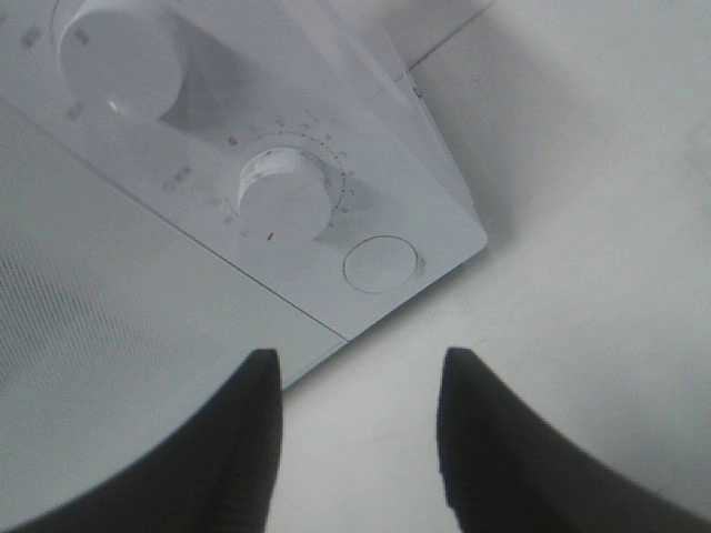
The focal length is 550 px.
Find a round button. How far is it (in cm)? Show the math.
Pixel: (380, 263)
Edges: (347, 280), (413, 247)
Size in the image = sqrt((413 - 347)^2 + (280 - 247)^2) = 74 px
Real size ≈ 3.5 cm
Distance from the camera = focal length * real size / size in the image = 550 * 3.5 / 74 = 26.0 cm
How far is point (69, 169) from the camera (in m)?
0.212
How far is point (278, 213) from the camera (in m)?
0.216
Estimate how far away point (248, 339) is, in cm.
28.2
